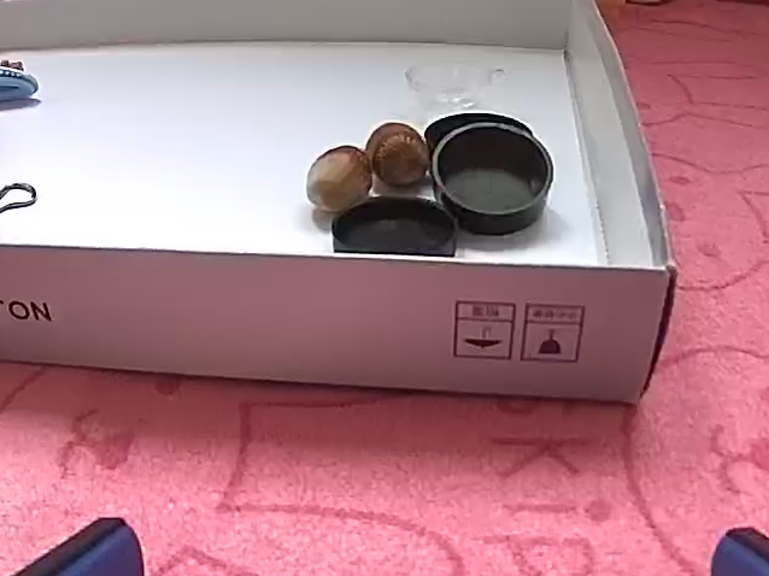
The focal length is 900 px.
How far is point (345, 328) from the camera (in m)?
0.181
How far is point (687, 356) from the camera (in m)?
0.211
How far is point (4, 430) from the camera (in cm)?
18.1
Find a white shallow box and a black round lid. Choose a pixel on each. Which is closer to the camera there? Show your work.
White shallow box: at (188, 150), depth ≈ 29.0 cm
Black round lid: at (388, 225), depth ≈ 24.2 cm
Compare the depths: 24.2 < 29.0
Answer: black round lid
